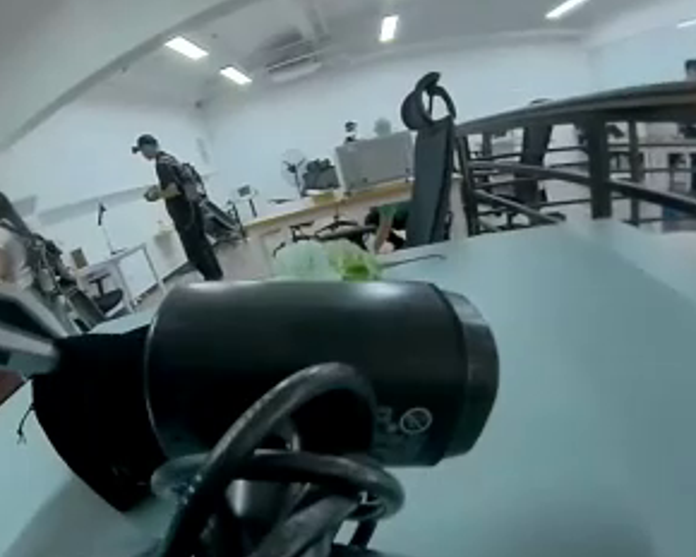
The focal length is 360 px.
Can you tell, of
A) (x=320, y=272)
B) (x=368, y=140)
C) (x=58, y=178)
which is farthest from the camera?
(x=58, y=178)

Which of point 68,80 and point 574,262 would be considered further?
point 68,80

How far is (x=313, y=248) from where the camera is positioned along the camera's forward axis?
19.81 inches

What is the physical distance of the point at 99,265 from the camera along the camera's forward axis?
3.13 m

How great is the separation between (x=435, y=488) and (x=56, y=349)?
32.7cm

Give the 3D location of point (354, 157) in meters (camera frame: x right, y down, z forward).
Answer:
(0.044, -0.661, 2.043)

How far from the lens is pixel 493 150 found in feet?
18.90

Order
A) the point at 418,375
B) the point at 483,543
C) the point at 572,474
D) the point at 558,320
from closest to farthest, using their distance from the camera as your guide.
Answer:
1. the point at 418,375
2. the point at 483,543
3. the point at 572,474
4. the point at 558,320

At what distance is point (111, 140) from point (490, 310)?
4944mm

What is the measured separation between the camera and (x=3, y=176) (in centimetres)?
235.9

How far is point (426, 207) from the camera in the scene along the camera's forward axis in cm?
129.2

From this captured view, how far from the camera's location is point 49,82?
82.62 inches

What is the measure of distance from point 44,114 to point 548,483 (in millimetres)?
3510

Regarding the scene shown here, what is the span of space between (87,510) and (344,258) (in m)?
0.44

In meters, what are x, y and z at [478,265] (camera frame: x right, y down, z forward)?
(0.200, -0.024, 0.573)

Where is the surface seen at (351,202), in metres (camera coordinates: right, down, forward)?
(0.023, -0.397, 1.975)

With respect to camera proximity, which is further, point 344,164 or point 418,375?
point 344,164

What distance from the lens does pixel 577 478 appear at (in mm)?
188

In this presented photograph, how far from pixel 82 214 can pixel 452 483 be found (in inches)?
168.15

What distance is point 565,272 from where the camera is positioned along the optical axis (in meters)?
0.49

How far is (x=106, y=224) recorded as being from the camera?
3.61m

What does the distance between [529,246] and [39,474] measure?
0.77m

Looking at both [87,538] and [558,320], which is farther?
[558,320]
